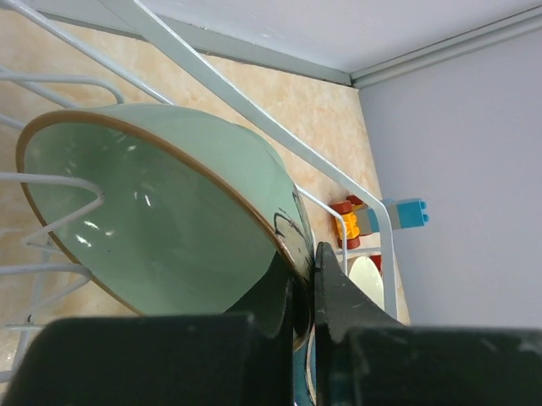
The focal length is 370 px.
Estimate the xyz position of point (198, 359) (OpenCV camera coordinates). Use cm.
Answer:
(-0.6, 1.4, 3.3)

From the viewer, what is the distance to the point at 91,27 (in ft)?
0.79

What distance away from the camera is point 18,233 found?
0.612 feet

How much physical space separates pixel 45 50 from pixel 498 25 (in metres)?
0.63

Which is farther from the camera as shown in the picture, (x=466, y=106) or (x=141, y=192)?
(x=466, y=106)

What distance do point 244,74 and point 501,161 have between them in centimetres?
49.5

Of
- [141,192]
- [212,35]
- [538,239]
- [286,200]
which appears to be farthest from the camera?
[538,239]

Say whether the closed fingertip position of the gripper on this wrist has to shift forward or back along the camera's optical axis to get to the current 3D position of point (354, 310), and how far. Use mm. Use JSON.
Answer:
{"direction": "back", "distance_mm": 70}

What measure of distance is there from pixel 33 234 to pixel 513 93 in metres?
0.68

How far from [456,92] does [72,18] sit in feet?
1.97

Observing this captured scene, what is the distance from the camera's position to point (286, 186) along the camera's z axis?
0.13m

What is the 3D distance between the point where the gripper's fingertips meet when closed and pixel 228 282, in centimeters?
4.9

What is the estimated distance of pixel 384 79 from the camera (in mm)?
668

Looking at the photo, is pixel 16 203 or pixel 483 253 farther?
pixel 483 253

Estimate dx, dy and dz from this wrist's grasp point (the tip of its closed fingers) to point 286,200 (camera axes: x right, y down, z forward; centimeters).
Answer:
(-1.0, -2.0, -2.5)

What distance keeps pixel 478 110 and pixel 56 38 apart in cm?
62.5

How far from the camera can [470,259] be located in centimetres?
66.5

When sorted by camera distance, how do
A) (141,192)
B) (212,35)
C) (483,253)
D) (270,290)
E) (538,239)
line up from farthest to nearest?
1. (483,253)
2. (538,239)
3. (212,35)
4. (141,192)
5. (270,290)

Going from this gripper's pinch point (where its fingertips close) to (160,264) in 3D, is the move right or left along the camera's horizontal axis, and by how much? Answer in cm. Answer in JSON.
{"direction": "left", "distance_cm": 6.7}

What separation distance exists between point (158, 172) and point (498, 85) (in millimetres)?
633

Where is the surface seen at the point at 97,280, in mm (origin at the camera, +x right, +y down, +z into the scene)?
(-77, 35, 172)

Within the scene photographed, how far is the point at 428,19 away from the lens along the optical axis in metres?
0.49

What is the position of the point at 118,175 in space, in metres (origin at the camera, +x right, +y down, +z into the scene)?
(-0.063, -0.011, 0.160)

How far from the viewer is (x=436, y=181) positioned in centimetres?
66.8

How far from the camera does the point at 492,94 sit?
59.0 centimetres

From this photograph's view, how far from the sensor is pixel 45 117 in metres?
0.12

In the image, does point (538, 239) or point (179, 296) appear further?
point (538, 239)
